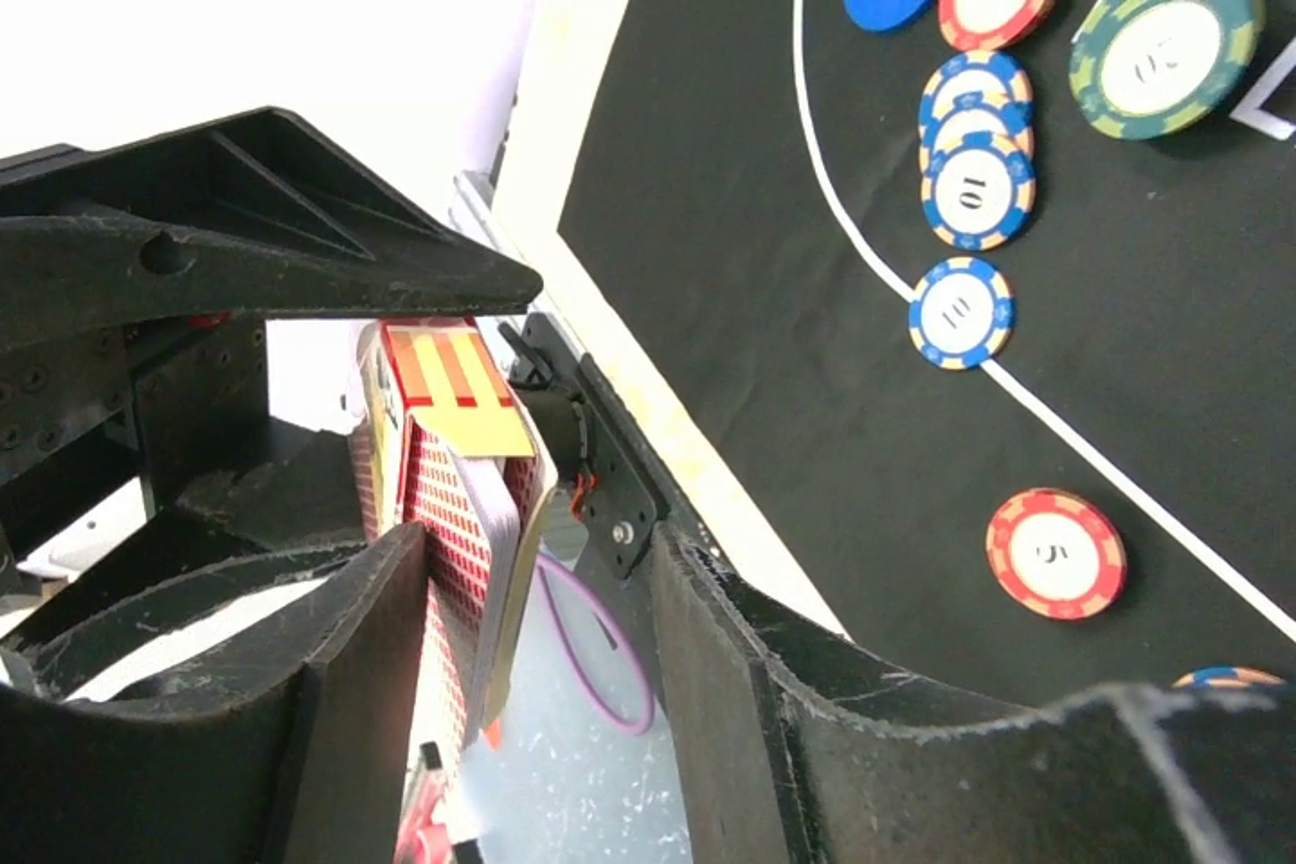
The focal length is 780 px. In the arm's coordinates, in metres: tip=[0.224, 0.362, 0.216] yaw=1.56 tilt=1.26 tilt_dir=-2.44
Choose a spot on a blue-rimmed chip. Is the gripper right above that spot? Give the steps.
Blue-rimmed chip: pixel (960, 306)
Where the gripper would land: (1104, 525)
Offset right in the image ≈ -0.050 m
Offset up in the image ≈ 0.073 m
Image right, in the arm's axes = (cos(yaw), sin(yaw)) = (cos(1.56), sin(1.56)) = (0.011, 1.000)
Image up, in the arm's axes = (-sin(yaw), cos(yaw)) = (-1.000, 0.011)
Move = offset right × image right + offset up × image up = -0.050 × (0.011, 1.000) + 0.073 × (-1.000, 0.011) = (-0.074, -0.049) m
Target = tip + move = (0.224, 0.362) + (-0.074, -0.049) = (0.150, 0.313) m
Length of the move = √((-0.074)² + (-0.049)²) = 0.089 m
Lined up (within 0.02 m)? 0.089 ≥ 0.02, so no
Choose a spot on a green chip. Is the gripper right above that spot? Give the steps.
Green chip: pixel (1160, 49)
Where the gripper would land: (1104, 525)
Offset right in the image ≈ 0.022 m
Offset up in the image ≈ 0.130 m
Image right, in the arm's axes = (cos(yaw), sin(yaw)) = (cos(1.56), sin(1.56)) = (0.011, 1.000)
Image up, in the arm's axes = (-sin(yaw), cos(yaw)) = (-1.000, 0.011)
Move = offset right × image right + offset up × image up = 0.022 × (0.011, 1.000) + 0.130 × (-1.000, 0.011) = (-0.130, 0.023) m
Target = tip + move = (0.224, 0.362) + (-0.130, 0.023) = (0.094, 0.385) m
Length of the move = √((-0.130)² + 0.023²) = 0.132 m
Lined up (within 0.02 m)? 0.132 ≥ 0.02, so no
